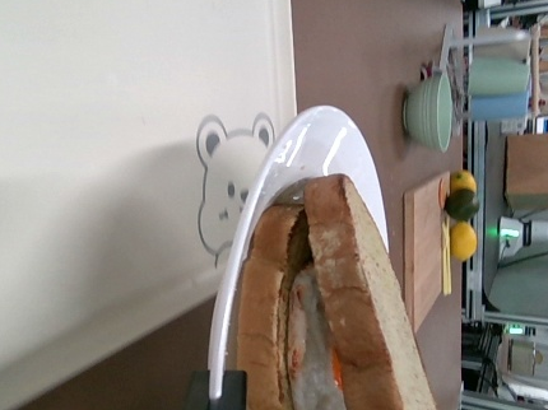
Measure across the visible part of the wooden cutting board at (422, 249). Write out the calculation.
Real size ≈ 25.2 cm
Endpoints: (417, 329), (427, 181)
Apparent size = sqrt((427 - 417)^2 + (329 - 181)^2) = 148 px
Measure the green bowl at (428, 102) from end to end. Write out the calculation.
Real size ≈ 9.9 cm
Endpoints: (428, 79), (428, 145)
Apparent size = 145 - 79 = 66 px
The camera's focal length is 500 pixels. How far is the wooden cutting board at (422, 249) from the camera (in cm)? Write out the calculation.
Depth = focal length * real size / apparent size = 500 * 25.2 / 148 = 85.1 cm
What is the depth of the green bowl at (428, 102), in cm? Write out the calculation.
Depth = focal length * real size / apparent size = 500 * 9.9 / 66 = 75.0 cm
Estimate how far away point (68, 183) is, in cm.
22.7
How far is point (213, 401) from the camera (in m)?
0.14
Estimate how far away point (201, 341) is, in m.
0.32
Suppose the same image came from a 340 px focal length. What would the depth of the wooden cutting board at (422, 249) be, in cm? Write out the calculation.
Depth = focal length * real size / apparent size = 340 * 25.2 / 148 = 57.9 cm
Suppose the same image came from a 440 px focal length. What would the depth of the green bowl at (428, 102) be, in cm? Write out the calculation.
Depth = focal length * real size / apparent size = 440 * 9.9 / 66 = 66.0 cm
